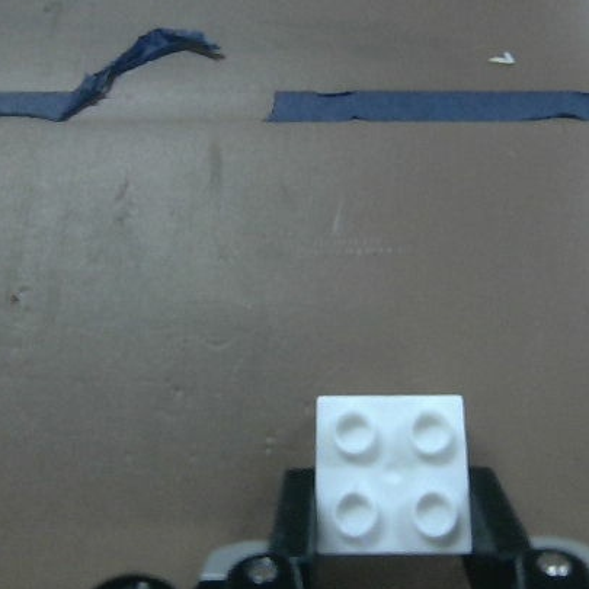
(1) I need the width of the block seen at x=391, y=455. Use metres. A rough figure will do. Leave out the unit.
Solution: 0.03
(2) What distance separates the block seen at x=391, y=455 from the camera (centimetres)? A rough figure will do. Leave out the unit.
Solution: 14
